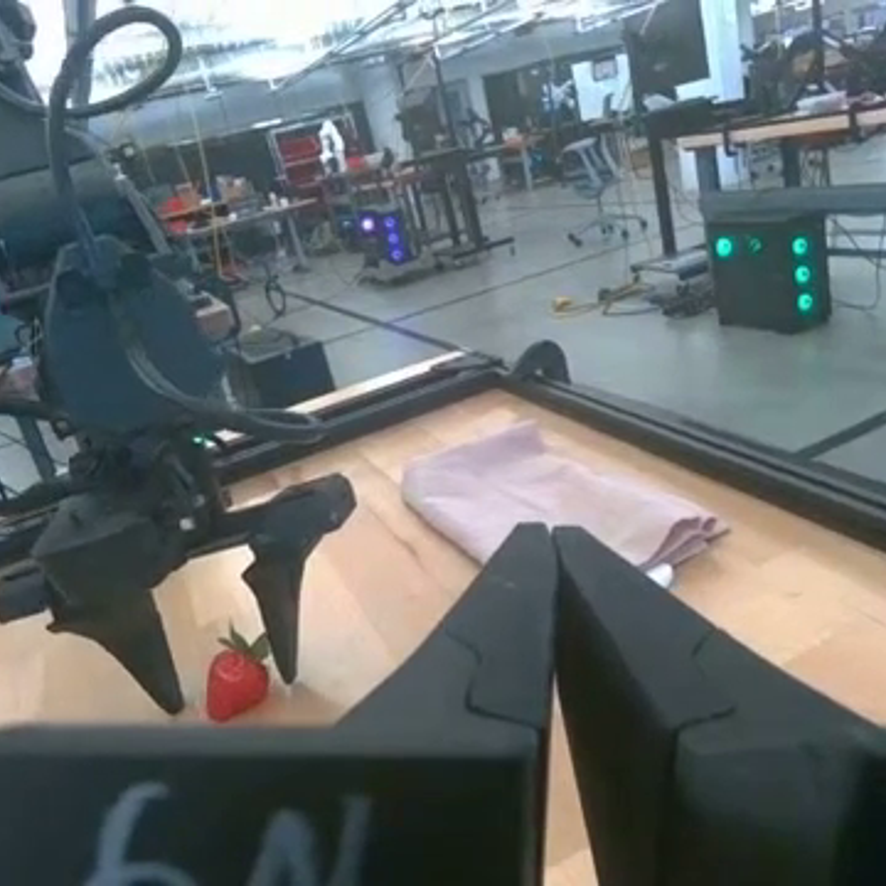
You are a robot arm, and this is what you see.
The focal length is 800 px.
Query: To point the jaws dead-on at the red strawberry at (239,675), how much should they move horizontally and vertically in the gripper's frame?
Result: 0.134 m to the left / 0.202 m down
Query: Distance the end effector must still advance to come level with the red strawberry at (239,675)?
Result: Roughly 0.244 m
